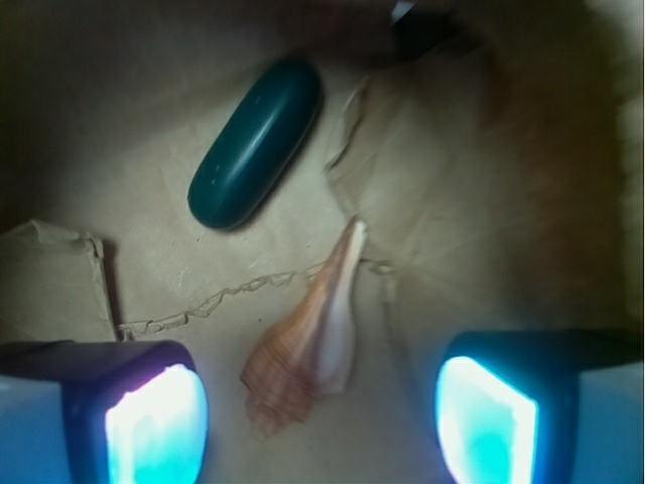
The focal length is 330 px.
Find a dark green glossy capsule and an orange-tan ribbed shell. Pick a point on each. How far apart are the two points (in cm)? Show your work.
Dark green glossy capsule: pixel (255, 141), depth ~ 11.5 cm
Orange-tan ribbed shell: pixel (307, 348), depth ~ 12.7 cm
Difference in the image plane ~ 7.8 cm
Depth difference = 12.7 - 11.5 = 1.2 cm
Total distance = sqrt(difference in the image plane**2 + depth difference**2) = sqrt(7.8**2 + 1.2**2) = 7.9 cm
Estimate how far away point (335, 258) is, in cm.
13.1
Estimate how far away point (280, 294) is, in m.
0.134
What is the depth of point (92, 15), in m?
0.097
